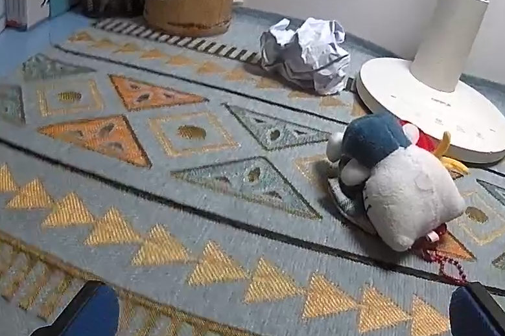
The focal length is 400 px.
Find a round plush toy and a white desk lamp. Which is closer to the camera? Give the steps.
Round plush toy: pixel (409, 194), depth ≈ 19.3 cm
White desk lamp: pixel (423, 92), depth ≈ 34.8 cm
Compare the depths: 19.3 < 34.8
Closer: round plush toy
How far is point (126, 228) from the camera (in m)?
0.184
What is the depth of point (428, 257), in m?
0.210
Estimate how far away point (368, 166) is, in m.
0.214
